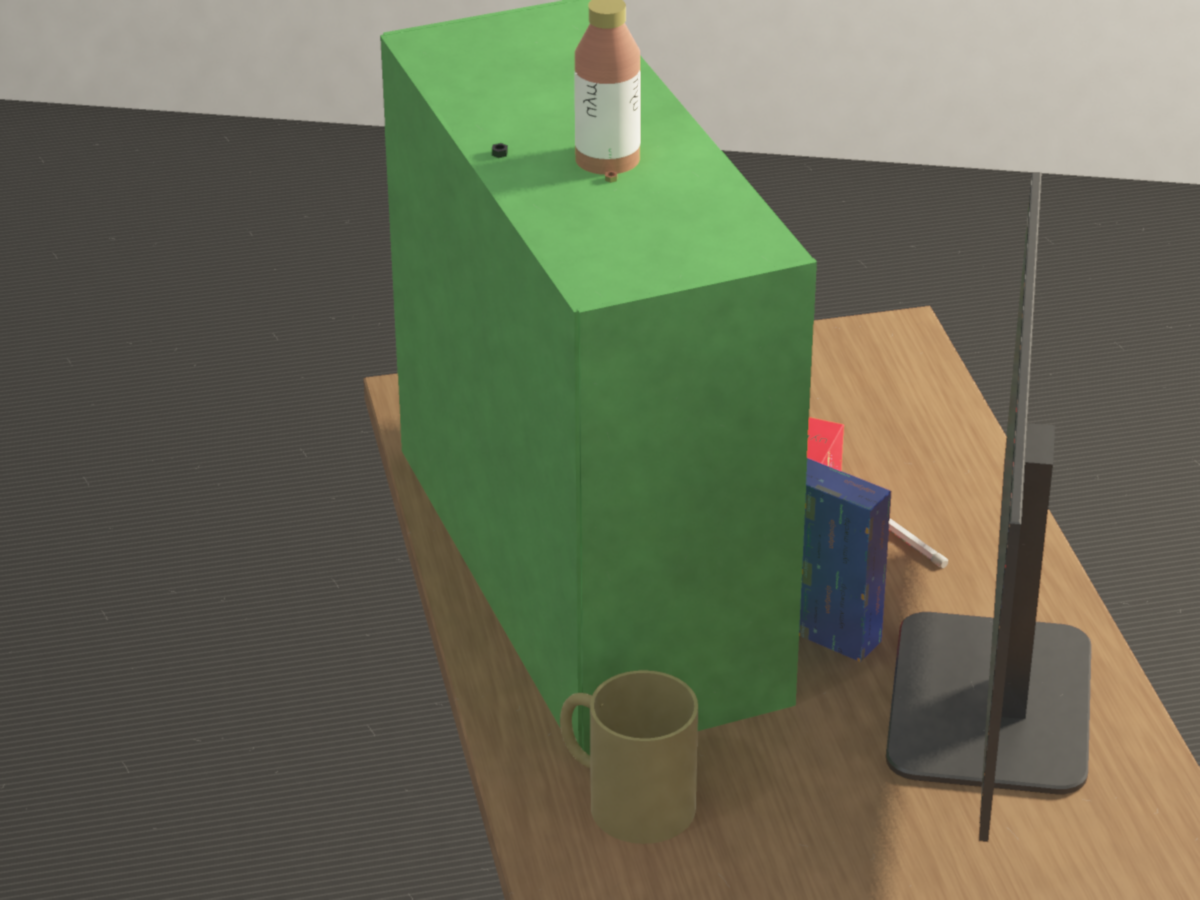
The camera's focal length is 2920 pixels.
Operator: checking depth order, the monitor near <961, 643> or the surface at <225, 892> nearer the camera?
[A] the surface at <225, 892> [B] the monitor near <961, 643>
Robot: B
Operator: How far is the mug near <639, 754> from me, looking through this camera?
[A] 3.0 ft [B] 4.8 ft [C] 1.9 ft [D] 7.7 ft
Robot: D
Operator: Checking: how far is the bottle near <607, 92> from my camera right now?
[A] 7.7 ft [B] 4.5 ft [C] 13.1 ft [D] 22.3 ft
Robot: A
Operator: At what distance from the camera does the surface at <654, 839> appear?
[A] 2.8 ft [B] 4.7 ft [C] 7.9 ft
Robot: C
